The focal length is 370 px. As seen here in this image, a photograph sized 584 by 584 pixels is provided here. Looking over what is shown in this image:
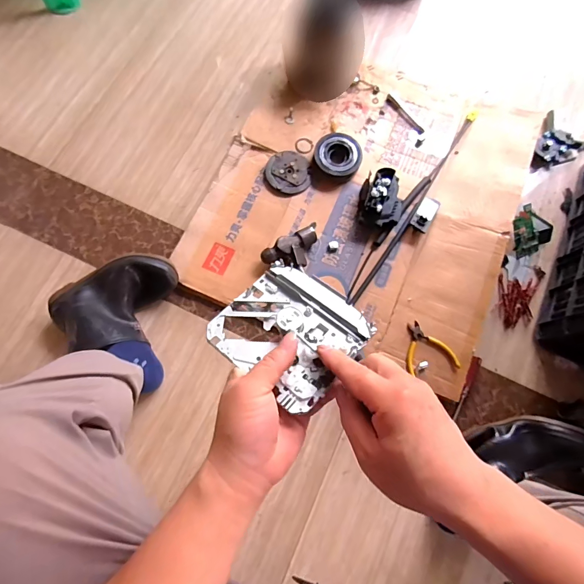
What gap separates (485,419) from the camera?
28.52 inches

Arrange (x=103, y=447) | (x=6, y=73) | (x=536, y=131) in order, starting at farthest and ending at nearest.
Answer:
(x=6, y=73)
(x=536, y=131)
(x=103, y=447)

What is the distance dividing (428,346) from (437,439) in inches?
19.86

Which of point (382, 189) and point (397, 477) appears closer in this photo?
point (397, 477)

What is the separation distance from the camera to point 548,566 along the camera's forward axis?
0.714 feet

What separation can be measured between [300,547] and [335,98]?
3.079 ft

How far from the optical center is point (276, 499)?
667 mm

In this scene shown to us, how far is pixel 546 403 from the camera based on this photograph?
72.7 cm

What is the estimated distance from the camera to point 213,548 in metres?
0.262

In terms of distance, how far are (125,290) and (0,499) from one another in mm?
481

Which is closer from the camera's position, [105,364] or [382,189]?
[105,364]

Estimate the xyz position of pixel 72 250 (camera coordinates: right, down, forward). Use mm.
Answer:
(-463, -88, 784)

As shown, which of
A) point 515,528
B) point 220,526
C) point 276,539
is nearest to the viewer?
point 515,528

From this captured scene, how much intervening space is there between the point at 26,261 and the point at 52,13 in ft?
2.336

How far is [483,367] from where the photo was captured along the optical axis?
0.757 meters

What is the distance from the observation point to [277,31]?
0.932 metres

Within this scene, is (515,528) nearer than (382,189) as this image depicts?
Yes

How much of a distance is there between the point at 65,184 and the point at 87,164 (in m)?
0.067

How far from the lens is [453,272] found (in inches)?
29.87

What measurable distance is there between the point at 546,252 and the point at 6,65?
54.60 inches

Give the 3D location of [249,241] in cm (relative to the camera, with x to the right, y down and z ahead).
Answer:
(-8.9, -10.7, 78.2)

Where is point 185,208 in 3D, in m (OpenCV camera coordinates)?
(-0.233, -0.182, 0.813)

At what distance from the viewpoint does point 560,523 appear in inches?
9.48
